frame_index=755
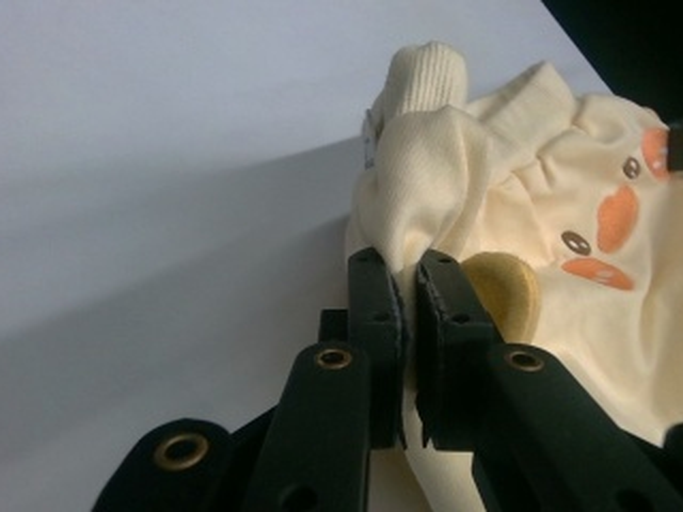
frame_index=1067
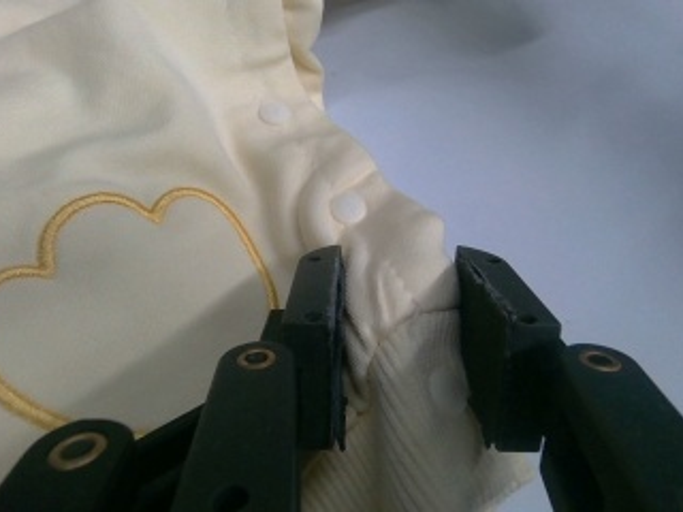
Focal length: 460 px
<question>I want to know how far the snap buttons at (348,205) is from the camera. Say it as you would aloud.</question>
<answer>ten centimetres</answer>
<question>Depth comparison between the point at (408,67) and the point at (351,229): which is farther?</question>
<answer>the point at (408,67)</answer>
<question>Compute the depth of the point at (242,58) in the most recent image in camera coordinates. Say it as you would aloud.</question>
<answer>thirteen centimetres</answer>
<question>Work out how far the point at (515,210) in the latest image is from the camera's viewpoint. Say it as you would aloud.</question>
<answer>eighteen centimetres</answer>
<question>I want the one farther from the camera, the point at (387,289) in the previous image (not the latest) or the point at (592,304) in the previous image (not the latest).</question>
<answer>the point at (592,304) in the previous image (not the latest)</answer>
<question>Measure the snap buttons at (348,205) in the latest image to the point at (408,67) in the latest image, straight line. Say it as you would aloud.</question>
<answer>thirteen centimetres</answer>
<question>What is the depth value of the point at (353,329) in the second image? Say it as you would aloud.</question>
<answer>nine centimetres</answer>
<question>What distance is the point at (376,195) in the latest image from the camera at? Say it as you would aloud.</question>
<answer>ten centimetres</answer>
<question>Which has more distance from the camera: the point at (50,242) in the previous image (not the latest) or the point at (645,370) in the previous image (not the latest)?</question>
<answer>the point at (645,370) in the previous image (not the latest)</answer>
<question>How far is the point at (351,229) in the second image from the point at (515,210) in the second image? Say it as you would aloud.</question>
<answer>eleven centimetres</answer>
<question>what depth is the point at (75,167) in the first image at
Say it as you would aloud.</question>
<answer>seventeen centimetres</answer>
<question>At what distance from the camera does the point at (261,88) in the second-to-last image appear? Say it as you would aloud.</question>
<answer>twenty-three centimetres</answer>
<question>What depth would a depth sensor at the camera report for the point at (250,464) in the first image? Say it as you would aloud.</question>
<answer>six centimetres</answer>
